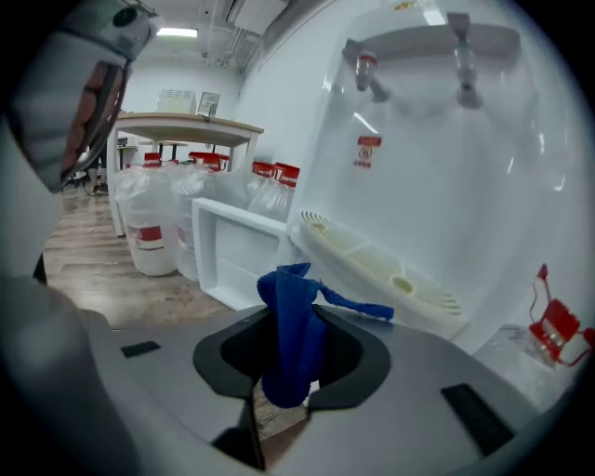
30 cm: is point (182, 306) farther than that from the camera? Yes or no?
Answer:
yes
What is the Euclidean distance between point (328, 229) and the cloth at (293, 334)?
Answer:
approximately 13.2 cm
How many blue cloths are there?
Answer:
There is one blue cloth.
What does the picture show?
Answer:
A gripper holds a blue cloth in front of a white dispenser, with large plastic-wrapped bottles and a table in the background.
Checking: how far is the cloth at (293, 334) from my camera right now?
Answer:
approximately 8.1 cm
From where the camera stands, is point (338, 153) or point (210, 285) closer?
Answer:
point (338, 153)
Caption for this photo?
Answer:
Gripper holding blue cloth
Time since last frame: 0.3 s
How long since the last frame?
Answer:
It has been 0.3 s since the last frame.
